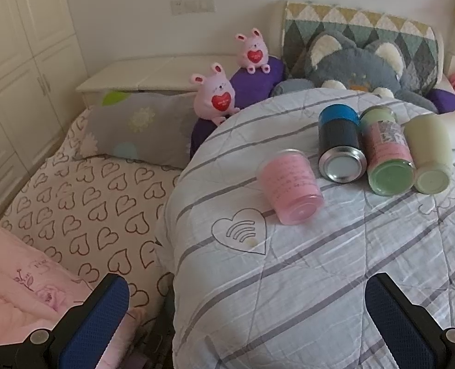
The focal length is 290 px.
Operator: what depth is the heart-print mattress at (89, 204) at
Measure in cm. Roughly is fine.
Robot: 100 centimeters
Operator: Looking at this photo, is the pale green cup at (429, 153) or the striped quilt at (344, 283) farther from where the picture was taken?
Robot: the pale green cup
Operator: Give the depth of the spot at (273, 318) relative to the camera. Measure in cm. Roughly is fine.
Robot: 25 centimeters
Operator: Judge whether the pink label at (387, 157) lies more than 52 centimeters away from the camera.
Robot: no
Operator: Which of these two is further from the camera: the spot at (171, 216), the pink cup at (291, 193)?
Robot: the spot at (171, 216)
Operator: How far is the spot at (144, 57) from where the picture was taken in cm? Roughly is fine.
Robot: 160 centimeters
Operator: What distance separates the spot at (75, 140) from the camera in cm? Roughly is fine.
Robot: 129 centimeters
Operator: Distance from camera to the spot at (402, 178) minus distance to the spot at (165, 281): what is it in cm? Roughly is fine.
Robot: -45 centimeters
